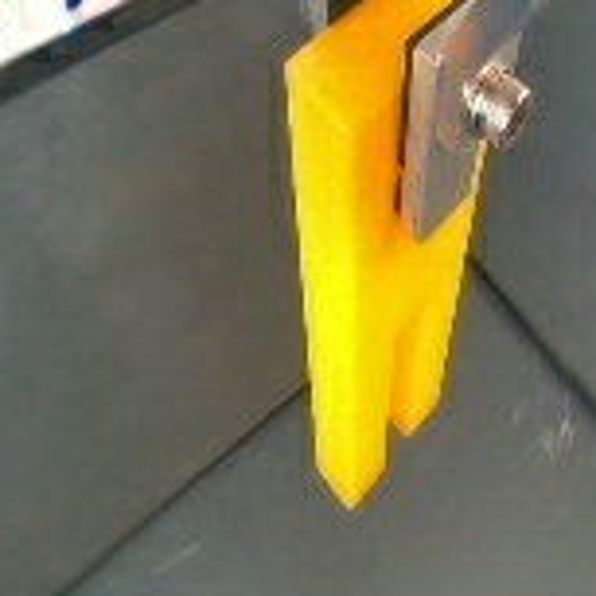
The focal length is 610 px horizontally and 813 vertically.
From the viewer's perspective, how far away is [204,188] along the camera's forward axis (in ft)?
1.316

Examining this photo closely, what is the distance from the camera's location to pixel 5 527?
1.221 ft

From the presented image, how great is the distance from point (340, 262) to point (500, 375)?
1.095 feet

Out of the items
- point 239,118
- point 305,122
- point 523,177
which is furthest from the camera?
point 523,177

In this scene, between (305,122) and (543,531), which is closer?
(305,122)

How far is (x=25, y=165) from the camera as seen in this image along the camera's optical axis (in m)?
0.360

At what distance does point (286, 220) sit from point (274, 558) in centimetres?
16.9

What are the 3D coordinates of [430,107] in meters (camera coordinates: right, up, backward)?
(0.025, 0.027, -0.114)

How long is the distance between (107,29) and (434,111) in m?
0.314

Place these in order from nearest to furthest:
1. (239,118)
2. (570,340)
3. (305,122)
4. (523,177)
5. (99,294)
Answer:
1. (305,122)
2. (99,294)
3. (239,118)
4. (570,340)
5. (523,177)

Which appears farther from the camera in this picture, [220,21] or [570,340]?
[570,340]

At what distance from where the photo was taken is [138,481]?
15.79 inches

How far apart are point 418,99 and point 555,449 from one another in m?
0.360

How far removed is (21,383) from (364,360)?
26.2 cm

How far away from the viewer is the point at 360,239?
14.3 cm

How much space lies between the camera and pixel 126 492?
39.9 cm

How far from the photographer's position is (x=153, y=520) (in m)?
0.413

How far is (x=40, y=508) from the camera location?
379mm

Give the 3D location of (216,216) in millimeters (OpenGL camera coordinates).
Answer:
(-53, 40, -406)

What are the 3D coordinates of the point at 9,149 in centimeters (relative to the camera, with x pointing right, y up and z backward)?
(-16.2, 6.3, -35.6)

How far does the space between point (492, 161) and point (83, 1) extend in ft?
1.281

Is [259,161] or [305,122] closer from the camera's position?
[305,122]

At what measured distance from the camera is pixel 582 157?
436 mm
